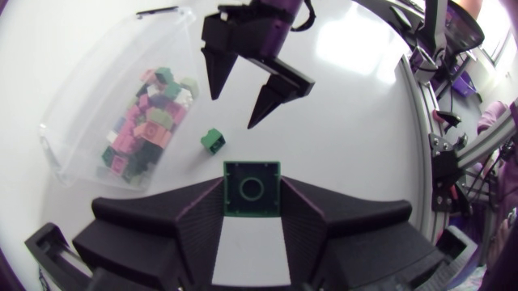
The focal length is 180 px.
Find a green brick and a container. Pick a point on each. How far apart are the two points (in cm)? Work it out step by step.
Green brick: pixel (213, 141), depth ≈ 27.2 cm
Container: pixel (119, 107), depth ≈ 16.7 cm
Offset across the image ≈ 10.0 cm
Depth offset = 27.2 - 16.7 = 10.5 cm
Distance = √(offset across the image² + depth offset²) = √(10.0² + 10.5²) = 14.5 cm
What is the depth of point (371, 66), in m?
0.380
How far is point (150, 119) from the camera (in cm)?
23.6
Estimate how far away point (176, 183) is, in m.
0.274
